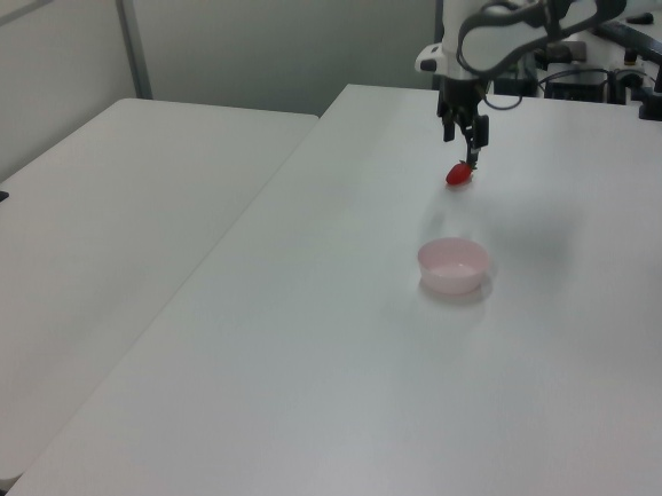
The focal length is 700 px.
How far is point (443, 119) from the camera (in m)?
1.376
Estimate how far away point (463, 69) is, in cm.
121.7
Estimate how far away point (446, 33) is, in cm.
120.7
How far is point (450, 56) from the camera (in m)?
1.215
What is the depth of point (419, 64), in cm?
126.0
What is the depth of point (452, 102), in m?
1.274
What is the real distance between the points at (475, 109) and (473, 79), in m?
0.053
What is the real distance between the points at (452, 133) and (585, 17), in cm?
43.5
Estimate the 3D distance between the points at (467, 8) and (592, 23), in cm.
23.1
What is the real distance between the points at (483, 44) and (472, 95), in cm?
19.5
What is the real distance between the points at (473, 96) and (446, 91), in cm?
5.2
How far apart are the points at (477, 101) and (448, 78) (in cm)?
6.7
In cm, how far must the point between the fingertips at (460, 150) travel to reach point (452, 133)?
4.7
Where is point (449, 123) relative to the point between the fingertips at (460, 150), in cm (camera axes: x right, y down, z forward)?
-2.1, -5.5, 0.7
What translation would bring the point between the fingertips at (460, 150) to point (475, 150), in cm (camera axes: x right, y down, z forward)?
1.5, 1.0, -5.7
